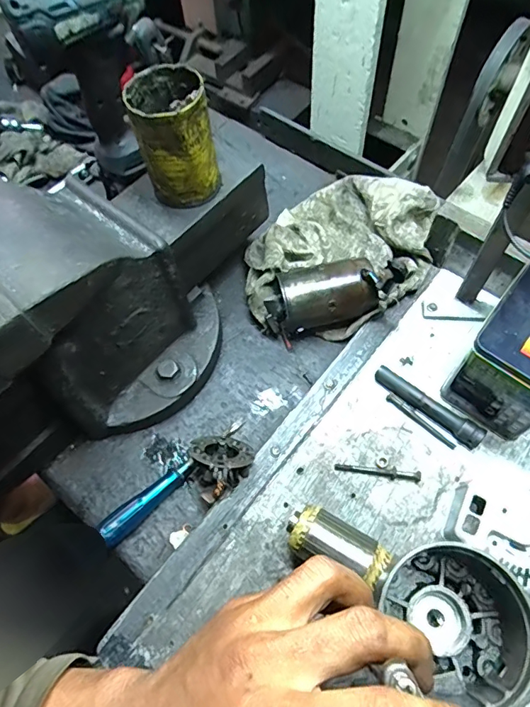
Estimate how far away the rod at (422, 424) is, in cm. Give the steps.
Edges: (387, 395), (455, 447)
Actual span across the line of sight ~ 9.4 cm
Span in pixels = sqrt((455 - 387)**2 + (447 - 395)**2) = 86 px
Focal length ~ 470 px
Depth = focal length * actual span / span in pixels = 470 * 9.4 / 86 = 51.4 cm
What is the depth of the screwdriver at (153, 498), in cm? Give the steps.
Edges: (102, 538), (194, 461)
Actual span across the line of sight ~ 13.3 cm
Span in pixels = sqrt((194 - 102)**2 + (538 - 461)**2) = 120 px
Depth = focal length * actual span / span in pixels = 470 * 13.3 / 120 = 52.1 cm
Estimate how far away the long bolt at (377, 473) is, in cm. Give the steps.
Edges: (334, 466), (421, 477)
Actual span across the line of sight ~ 9.1 cm
Span in pixels = sqrt((421 - 334)**2 + (477 - 466)**2) = 88 px
Depth = focal length * actual span / span in pixels = 470 * 9.1 / 88 = 48.6 cm
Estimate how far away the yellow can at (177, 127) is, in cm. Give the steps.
Edges: (155, 65), (202, 204)
Actual span across the line of sight ~ 15.1 cm
Span in pixels = sqrt((202 - 155)**2 + (204 - 65)**2) = 147 px
Depth = focal length * actual span / span in pixels = 470 * 15.1 / 147 = 48.3 cm
